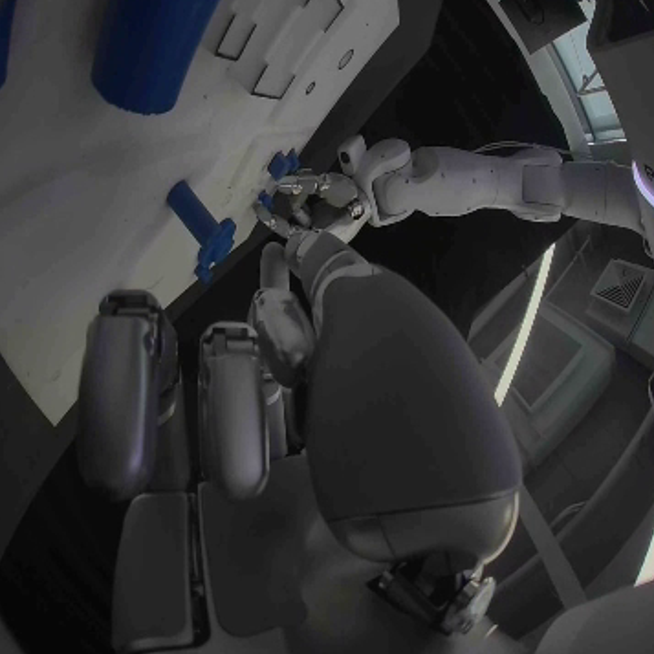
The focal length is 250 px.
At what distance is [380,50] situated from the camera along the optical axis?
0.256 m

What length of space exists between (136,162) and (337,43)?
18.3 centimetres

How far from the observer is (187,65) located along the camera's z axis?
0.171ft

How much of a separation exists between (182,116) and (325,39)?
127 millimetres

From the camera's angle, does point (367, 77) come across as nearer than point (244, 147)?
No

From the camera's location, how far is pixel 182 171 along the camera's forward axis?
0.123 m

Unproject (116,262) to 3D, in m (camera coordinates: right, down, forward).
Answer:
(-0.127, -0.029, 0.114)

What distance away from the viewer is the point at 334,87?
9.17 inches

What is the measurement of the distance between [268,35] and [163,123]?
0.066 meters

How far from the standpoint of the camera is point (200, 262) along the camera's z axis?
0.279 metres

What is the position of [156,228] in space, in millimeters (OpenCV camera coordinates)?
(-114, -51, 135)

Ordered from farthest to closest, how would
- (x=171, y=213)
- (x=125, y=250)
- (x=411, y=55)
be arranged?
(x=411, y=55), (x=171, y=213), (x=125, y=250)

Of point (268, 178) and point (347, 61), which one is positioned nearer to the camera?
point (347, 61)

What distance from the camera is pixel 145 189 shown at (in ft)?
0.335

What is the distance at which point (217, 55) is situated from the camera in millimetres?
77

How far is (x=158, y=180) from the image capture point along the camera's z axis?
0.107m

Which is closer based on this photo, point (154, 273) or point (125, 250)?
point (125, 250)

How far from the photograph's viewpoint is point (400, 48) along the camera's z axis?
0.309 meters

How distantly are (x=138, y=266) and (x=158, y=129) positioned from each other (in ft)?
0.275

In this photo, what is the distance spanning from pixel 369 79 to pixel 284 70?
318mm

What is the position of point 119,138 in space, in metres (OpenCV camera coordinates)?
(-0.094, -0.067, 0.074)

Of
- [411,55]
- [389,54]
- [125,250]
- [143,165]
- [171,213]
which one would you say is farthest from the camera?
[411,55]

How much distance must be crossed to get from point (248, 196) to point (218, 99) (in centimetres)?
17.7
